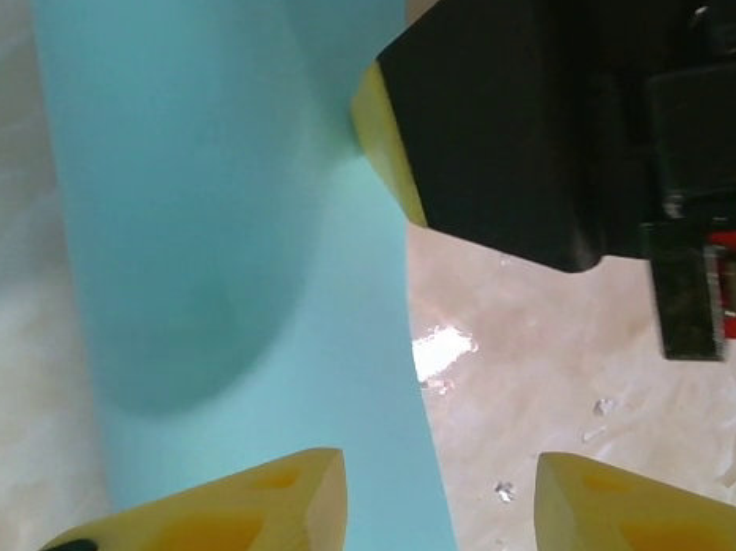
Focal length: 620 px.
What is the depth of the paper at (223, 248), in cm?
14.6
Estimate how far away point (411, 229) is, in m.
0.171
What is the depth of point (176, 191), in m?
0.139
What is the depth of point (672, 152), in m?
0.079
